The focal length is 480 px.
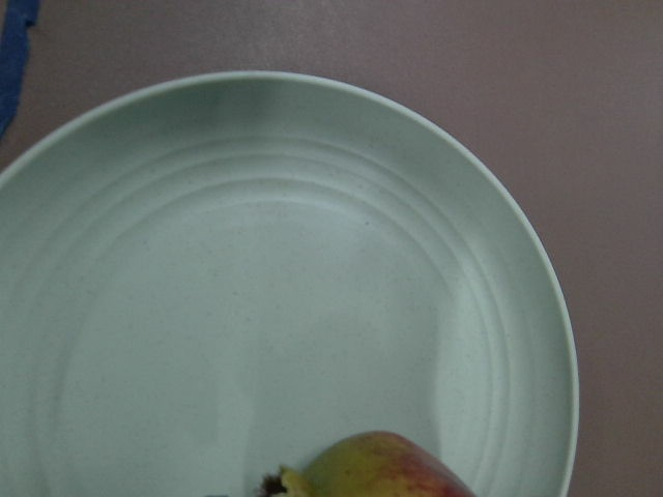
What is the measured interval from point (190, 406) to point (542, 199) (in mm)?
177

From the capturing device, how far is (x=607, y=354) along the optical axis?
229 millimetres

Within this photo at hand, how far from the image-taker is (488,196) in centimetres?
18.5

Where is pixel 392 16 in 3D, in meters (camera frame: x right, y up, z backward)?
(0.026, 0.101, -0.209)

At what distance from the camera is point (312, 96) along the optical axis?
0.551 ft

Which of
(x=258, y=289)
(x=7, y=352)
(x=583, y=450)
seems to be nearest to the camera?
(x=7, y=352)

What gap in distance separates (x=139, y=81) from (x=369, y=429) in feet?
0.523

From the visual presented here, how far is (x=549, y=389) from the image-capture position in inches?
7.46

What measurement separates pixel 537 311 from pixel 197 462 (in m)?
0.141

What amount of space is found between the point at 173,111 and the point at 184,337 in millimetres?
78

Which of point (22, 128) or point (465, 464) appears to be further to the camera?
point (465, 464)

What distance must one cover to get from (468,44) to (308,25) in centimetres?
7.5

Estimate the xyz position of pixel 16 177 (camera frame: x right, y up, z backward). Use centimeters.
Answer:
(-9.2, 2.0, -13.8)

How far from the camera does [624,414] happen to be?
23.0 cm

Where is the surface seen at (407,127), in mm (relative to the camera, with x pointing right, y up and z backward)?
(28, 44, -177)

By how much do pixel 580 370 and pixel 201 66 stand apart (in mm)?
214

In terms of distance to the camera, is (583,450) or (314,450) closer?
(314,450)

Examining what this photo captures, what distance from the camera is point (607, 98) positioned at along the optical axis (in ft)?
0.784

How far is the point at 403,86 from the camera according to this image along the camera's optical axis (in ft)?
0.684

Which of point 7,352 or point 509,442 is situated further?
point 509,442

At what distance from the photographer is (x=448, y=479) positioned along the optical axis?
143 mm

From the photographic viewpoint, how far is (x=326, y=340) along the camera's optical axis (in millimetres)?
186

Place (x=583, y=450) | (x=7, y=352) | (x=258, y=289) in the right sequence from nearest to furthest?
(x=7, y=352) < (x=258, y=289) < (x=583, y=450)
